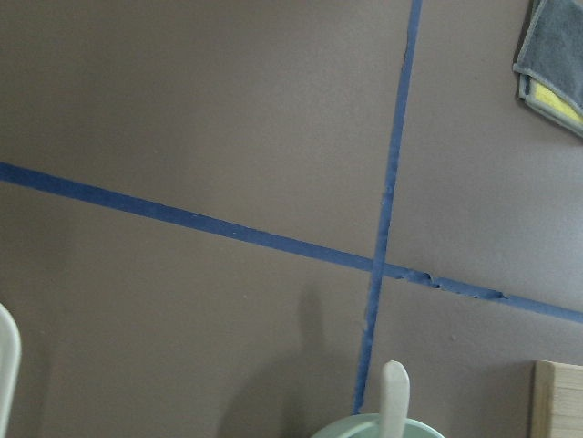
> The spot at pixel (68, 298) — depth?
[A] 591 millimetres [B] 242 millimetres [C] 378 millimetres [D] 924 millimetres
B
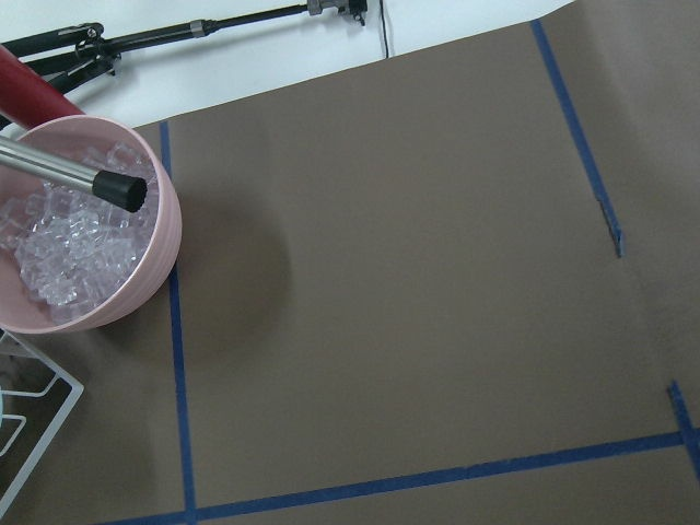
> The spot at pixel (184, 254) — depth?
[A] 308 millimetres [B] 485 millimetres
B
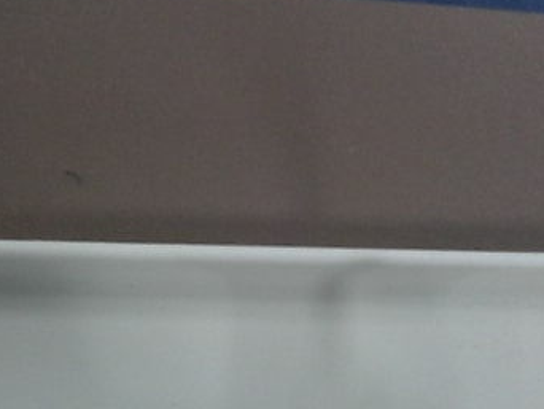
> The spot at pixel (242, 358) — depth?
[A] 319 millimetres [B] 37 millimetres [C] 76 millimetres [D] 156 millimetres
D
